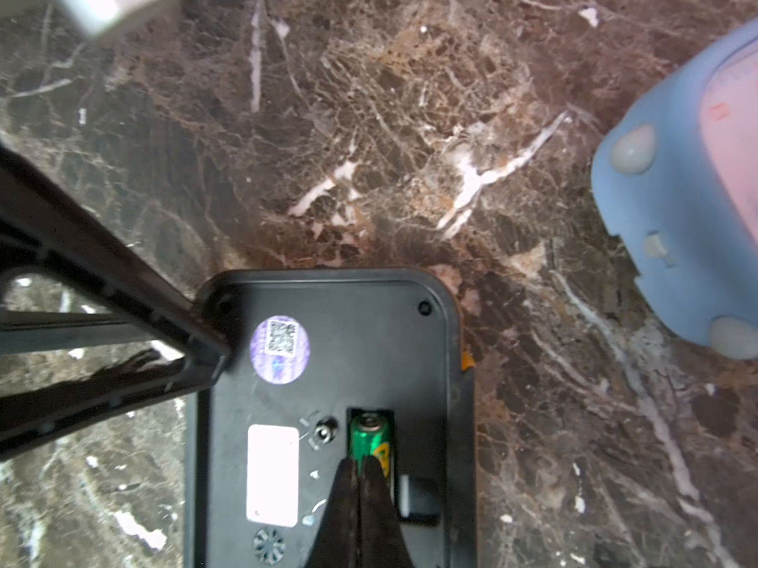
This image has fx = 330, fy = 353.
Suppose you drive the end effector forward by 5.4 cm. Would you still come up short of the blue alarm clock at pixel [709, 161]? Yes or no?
no
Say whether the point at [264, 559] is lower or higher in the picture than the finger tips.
The point at [264, 559] is lower in the picture.
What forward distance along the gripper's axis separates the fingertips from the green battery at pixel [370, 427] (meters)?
0.016 m along the approach axis.
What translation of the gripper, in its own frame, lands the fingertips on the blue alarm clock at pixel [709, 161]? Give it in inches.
It's 3.6 in to the right, 3.0 in up and 1.1 in forward in the gripper's frame.
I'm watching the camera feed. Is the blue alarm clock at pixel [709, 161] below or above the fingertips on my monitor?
In the shot, the blue alarm clock at pixel [709, 161] is above the fingertips.
